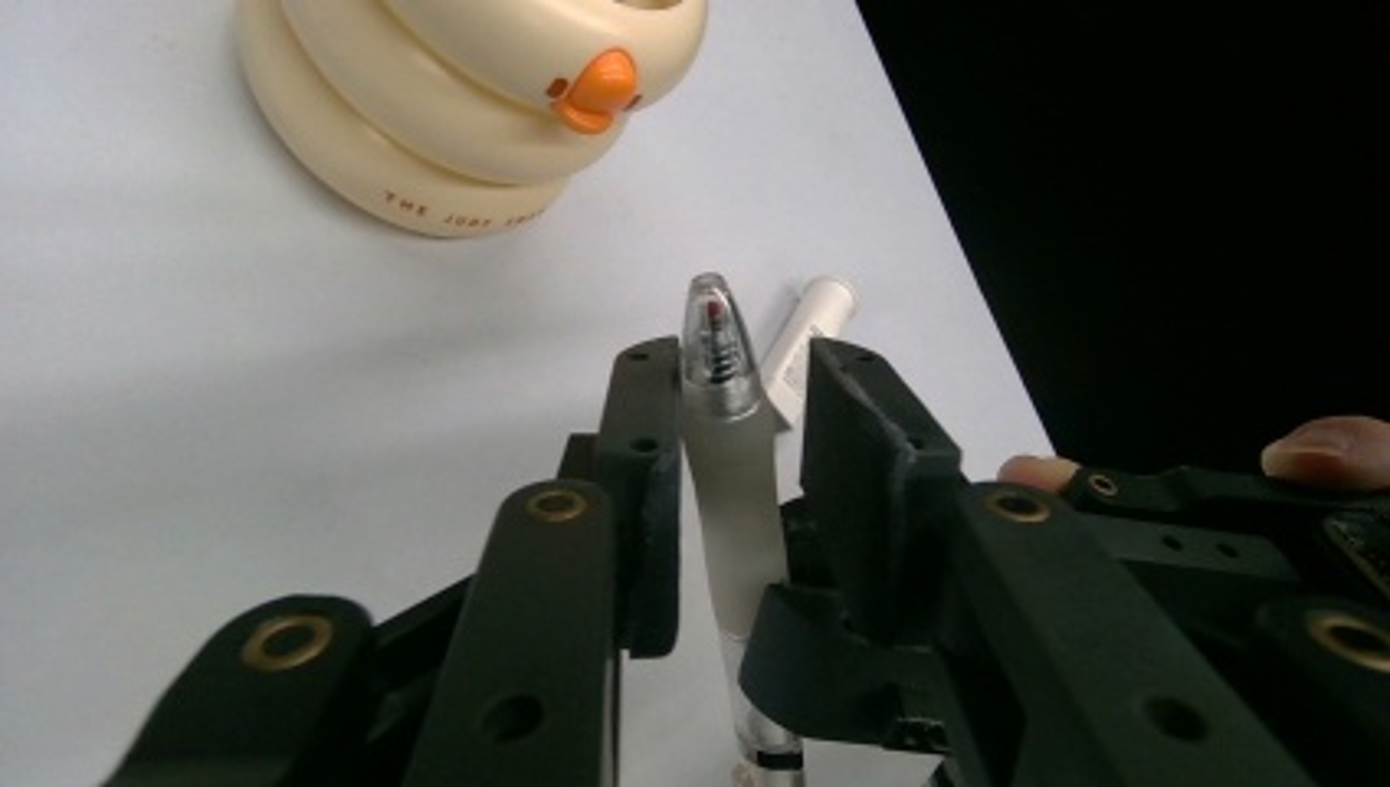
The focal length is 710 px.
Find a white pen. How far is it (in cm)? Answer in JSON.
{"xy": [732, 421], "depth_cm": 9.7}
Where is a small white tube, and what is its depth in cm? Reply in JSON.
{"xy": [824, 313], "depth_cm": 31.8}
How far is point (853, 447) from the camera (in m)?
0.089
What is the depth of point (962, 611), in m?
0.074
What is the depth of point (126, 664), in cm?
14.3
